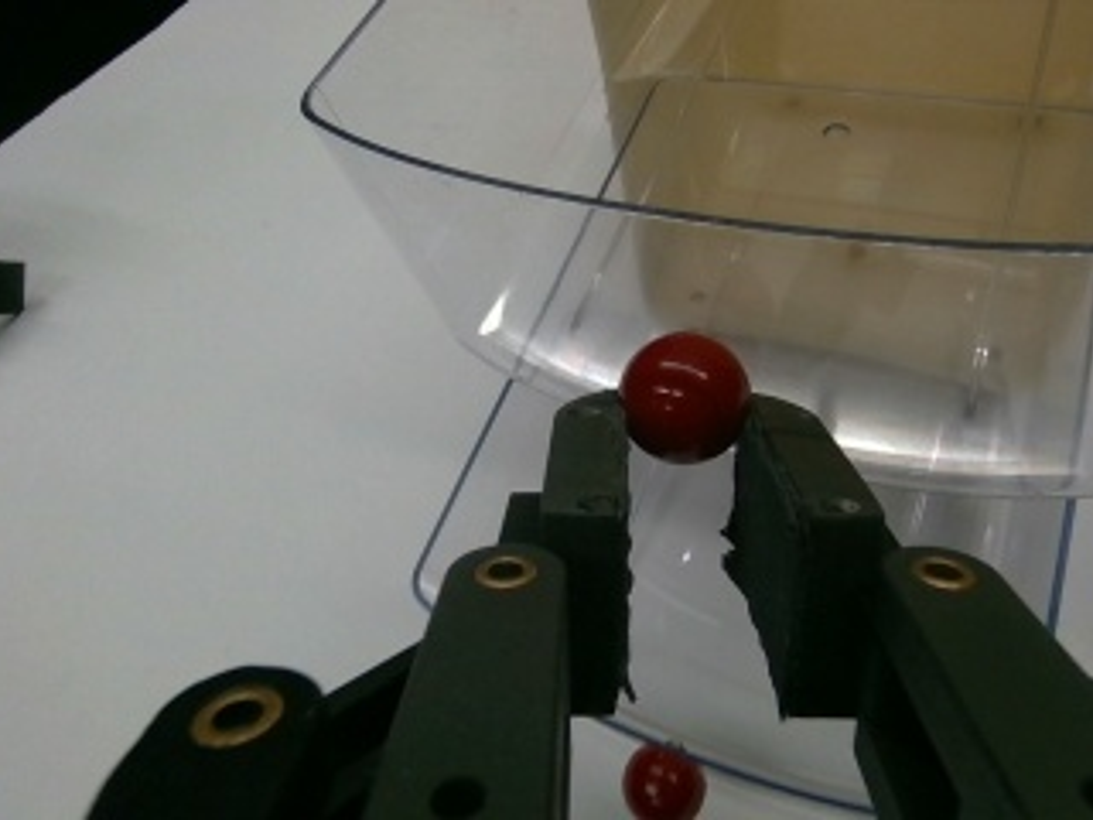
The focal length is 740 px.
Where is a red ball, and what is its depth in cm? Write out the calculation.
Position in the image: (664, 780)
Endpoints: (623, 782), (705, 782)
Size in the image = 705 - 623 = 82 px
Real size ~ 1.7 cm
Depth = focal length * real size / size in the image = 740 * 1.7 / 82 = 15.3 cm
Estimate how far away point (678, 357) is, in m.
0.11
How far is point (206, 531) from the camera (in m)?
0.25
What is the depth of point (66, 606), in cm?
24.3
